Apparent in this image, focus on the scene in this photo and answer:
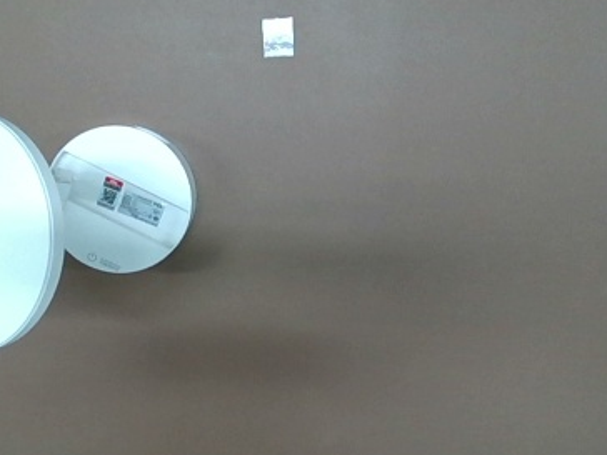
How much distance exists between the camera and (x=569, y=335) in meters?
0.579

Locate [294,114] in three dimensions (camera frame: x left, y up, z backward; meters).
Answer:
(0.009, 0.092, -0.531)

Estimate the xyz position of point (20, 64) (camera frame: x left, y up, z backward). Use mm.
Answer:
(230, 133, -506)

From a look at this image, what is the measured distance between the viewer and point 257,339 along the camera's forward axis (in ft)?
1.831

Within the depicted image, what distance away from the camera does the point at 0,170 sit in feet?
0.905

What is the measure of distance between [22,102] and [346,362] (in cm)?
35.1

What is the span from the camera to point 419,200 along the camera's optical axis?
551 mm

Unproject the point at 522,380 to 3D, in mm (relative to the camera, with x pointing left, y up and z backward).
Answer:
(-190, -134, -583)

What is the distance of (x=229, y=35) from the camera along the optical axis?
51.6 cm

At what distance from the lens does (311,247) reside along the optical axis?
0.549 meters

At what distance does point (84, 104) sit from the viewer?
515 mm

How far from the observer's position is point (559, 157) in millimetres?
554

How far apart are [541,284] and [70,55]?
435 millimetres

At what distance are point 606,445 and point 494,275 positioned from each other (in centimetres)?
19.1

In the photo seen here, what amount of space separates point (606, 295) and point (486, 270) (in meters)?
0.105

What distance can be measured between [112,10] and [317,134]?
19.2 centimetres

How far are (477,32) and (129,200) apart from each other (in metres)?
0.307

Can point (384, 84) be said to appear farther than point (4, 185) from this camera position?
Yes

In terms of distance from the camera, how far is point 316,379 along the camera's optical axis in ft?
1.864
